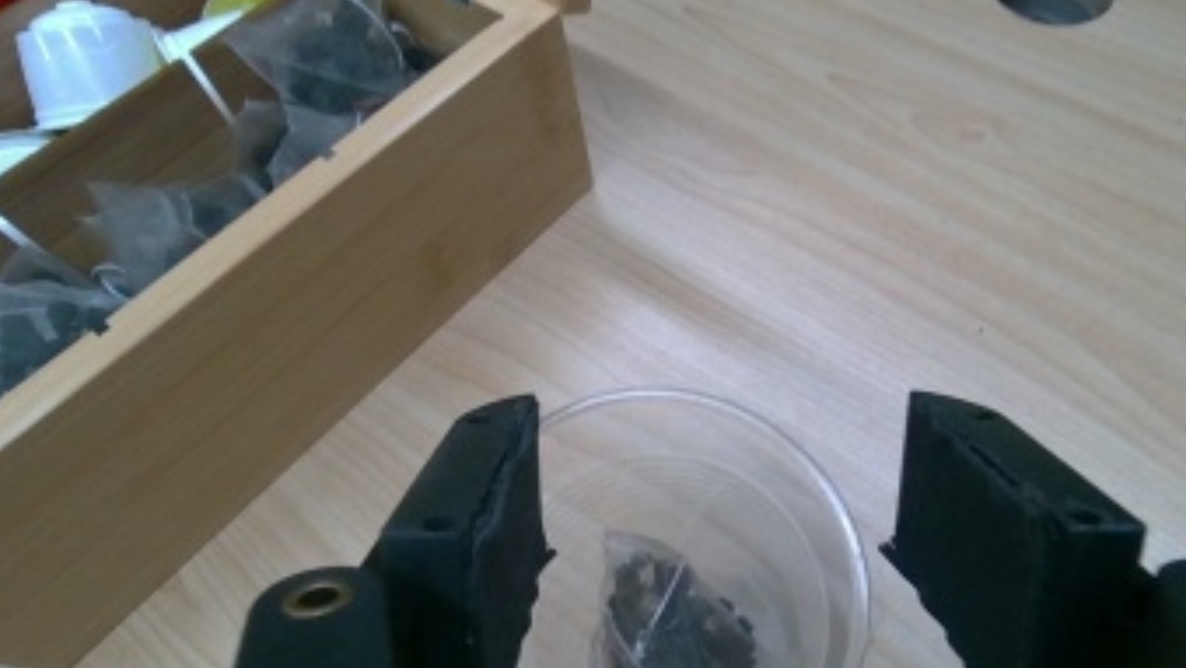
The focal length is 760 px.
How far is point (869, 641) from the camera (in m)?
0.205
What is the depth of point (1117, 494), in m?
0.219
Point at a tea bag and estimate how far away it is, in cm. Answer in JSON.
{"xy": [676, 641], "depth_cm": 19.4}
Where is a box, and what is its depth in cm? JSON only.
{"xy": [110, 466], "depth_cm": 19.0}
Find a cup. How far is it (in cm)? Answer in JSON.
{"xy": [89, 54], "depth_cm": 23.4}
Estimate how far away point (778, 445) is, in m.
0.233
